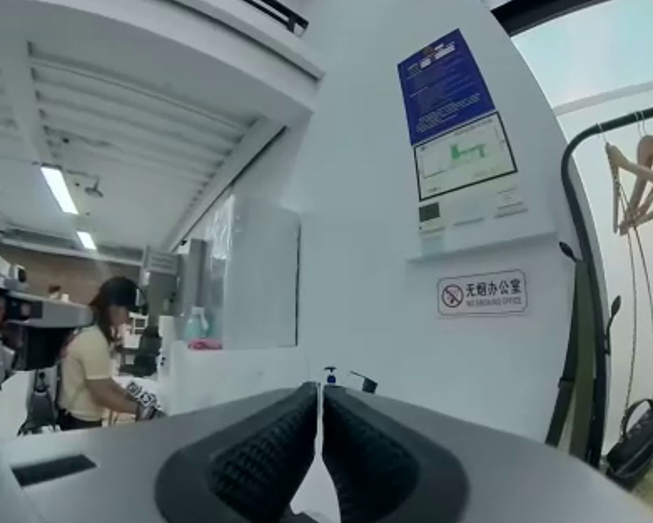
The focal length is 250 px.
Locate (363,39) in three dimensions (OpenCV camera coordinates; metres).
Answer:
(0.217, -1.269, 1.153)

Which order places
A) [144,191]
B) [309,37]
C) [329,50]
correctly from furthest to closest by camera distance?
[144,191]
[309,37]
[329,50]

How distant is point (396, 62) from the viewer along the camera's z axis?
93.7 cm

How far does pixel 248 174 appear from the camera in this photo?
2053 millimetres

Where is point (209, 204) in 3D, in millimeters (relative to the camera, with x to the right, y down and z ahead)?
(-1360, -662, 2727)

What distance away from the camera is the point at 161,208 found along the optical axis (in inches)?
122.67

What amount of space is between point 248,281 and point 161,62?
1262 mm

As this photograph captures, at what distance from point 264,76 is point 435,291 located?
140.3cm

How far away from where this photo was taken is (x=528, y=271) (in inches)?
21.16

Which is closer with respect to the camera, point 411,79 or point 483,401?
point 483,401

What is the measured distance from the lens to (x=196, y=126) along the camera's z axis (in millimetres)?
1799

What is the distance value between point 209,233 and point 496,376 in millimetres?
1370

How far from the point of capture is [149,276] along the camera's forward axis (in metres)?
1.264

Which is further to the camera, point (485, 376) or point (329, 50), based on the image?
point (329, 50)

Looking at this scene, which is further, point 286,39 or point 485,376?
point 286,39

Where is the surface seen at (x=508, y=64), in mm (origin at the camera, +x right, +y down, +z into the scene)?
(576, -617, 568)

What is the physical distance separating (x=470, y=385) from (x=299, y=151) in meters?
1.435

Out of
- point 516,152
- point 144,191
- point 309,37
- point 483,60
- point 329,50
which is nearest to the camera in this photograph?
point 516,152

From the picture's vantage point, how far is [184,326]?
44.32 inches

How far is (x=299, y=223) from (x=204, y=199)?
202.2 cm

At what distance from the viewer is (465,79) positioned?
0.679 m

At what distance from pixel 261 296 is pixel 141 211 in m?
3.303

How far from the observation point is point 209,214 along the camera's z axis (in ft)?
9.059
